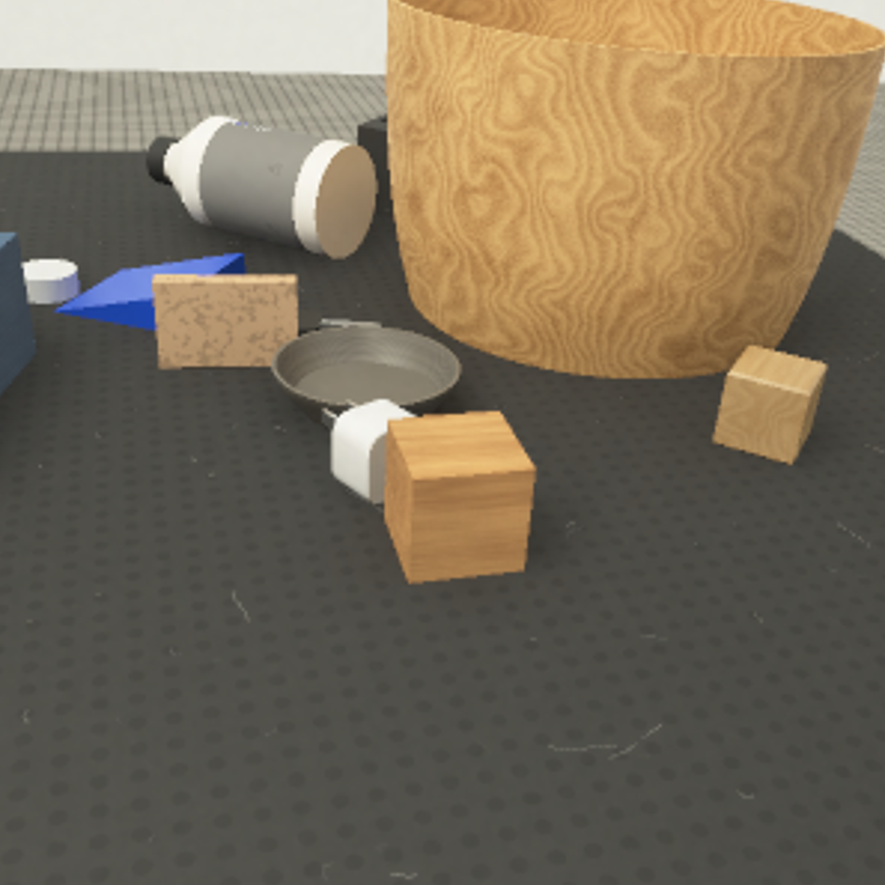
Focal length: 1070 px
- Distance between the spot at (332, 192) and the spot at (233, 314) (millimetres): 156
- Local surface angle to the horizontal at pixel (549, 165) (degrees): 87
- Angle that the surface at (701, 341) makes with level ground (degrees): 77
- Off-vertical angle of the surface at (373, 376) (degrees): 89
